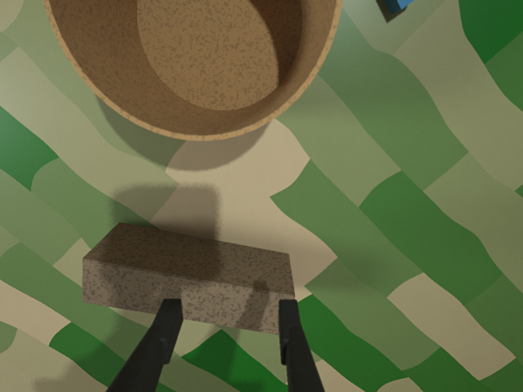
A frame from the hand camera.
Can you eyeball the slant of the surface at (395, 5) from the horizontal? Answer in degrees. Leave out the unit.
89

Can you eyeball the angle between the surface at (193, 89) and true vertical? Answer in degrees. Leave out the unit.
90

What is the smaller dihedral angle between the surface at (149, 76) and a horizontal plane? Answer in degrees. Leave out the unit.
85

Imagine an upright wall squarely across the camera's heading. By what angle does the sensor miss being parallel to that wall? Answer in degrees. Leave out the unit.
70

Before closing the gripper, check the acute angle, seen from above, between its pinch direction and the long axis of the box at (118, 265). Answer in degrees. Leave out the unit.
11

